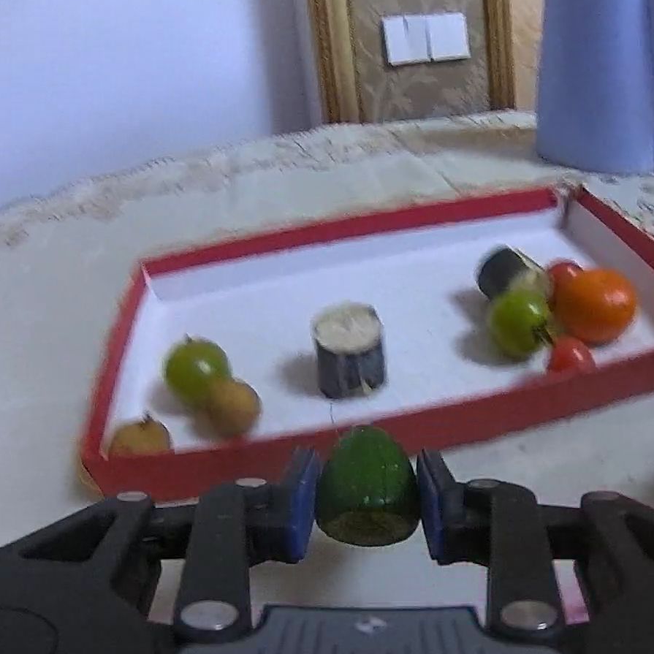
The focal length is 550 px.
1. First claim: the green tomato @ (516, 321) is not nearer the camera than the blue kettle @ (606, 104). Second claim: the blue kettle @ (606, 104) is not nearer the camera than the green tomato @ (516, 321). Which is mistaken, the first claim or the second claim?
the first claim
2. If you index the photo as a matrix with rows counted from the top, does the blue kettle @ (606, 104) sit in an earlier row than the green tomato @ (516, 321)?
yes
3. To crop this photo so the blue kettle @ (606, 104) is cut out but the green fruit @ (367, 489) stays in, which side should be trimmed: right or left?
right
4. If the blue kettle @ (606, 104) must end up exactly halfway across the photo, which way does it travel, left or right?
left
5. If the photo were rotated 90 degrees clockwise, which would be further left: the green tomato @ (516, 321) or the green fruit @ (367, 489)?
the green fruit
6. If you cut out the green tomato @ (516, 321) and the green fruit @ (367, 489) and pasted them in a row reversing their left-to-right order, which would be leftmost, the green fruit @ (367, 489) or the green tomato @ (516, 321)?
the green tomato
